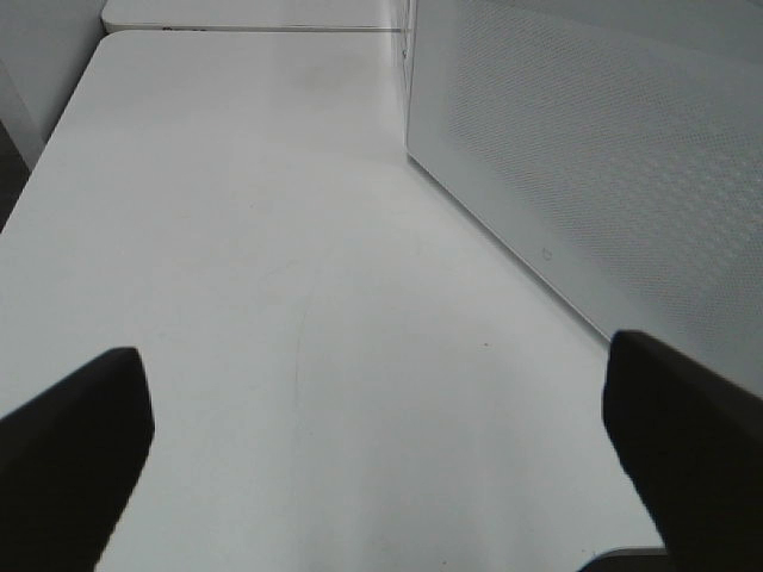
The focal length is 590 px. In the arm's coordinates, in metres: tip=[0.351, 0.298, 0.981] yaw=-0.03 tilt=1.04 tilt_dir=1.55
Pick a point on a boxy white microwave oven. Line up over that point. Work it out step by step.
Boxy white microwave oven: at (591, 125)
Spot straight below the gripper: below the image
Offset right in the image ≈ 0.126 m
Offset up in the image ≈ 0.228 m
Image right, in the arm's axes = (cos(yaw), sin(yaw)) = (cos(-0.03), sin(-0.03)) = (1.000, -0.030)
Image up, in the arm's axes = (-sin(yaw), cos(yaw)) = (0.030, 1.000)
Move = offset right × image right + offset up × image up = 0.126 × (1.000, -0.030) + 0.228 × (0.030, 1.000) = (0.133, 0.224) m
New position = tip + move = (0.351, 0.298) + (0.133, 0.224) = (0.484, 0.522) m
Distance to move = √(0.133² + 0.224²) = 0.261 m
Already lined up (within 0.02 m)? 0.261 ≥ 0.02, so no
